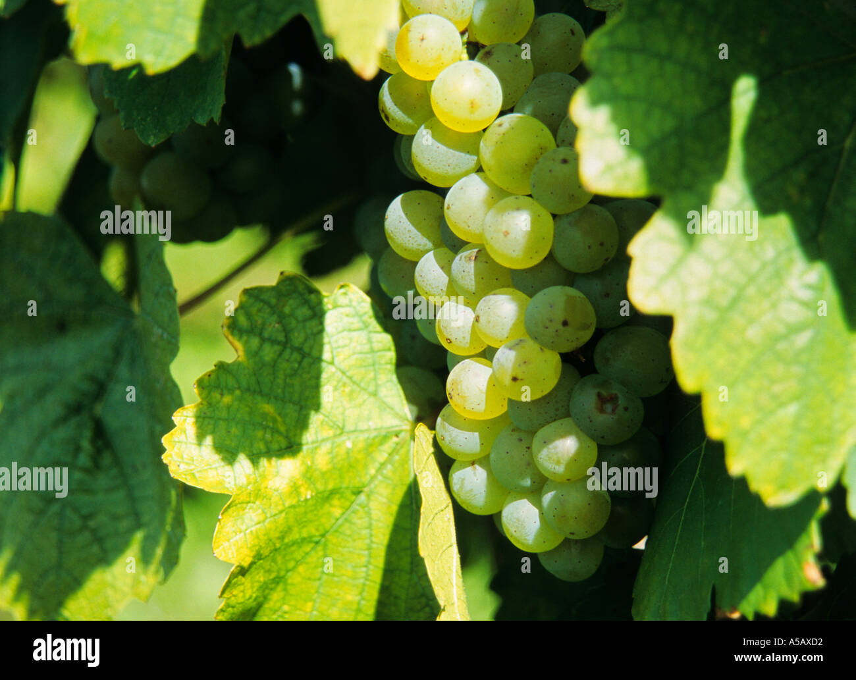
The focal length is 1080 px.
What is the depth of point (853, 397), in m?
0.157
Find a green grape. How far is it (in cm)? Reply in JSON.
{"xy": [514, 151], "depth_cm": 18.7}
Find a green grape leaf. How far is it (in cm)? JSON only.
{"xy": [307, 461], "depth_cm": 21.5}
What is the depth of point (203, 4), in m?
0.179
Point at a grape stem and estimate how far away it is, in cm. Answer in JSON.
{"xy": [270, 245], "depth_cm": 27.3}
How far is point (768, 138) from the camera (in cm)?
16.2
